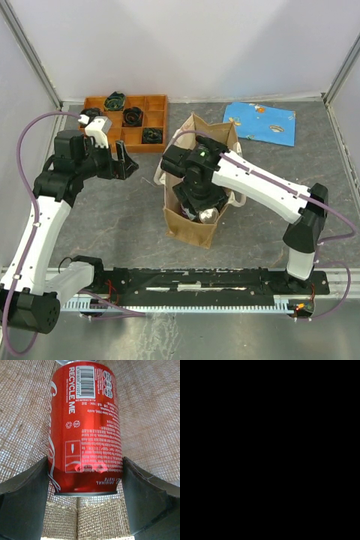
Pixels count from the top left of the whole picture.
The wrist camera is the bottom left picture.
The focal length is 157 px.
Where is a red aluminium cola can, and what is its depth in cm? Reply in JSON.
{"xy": [84, 428], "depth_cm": 11.8}
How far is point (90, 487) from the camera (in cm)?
10.8
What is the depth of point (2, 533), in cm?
6.5
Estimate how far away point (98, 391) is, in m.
0.125
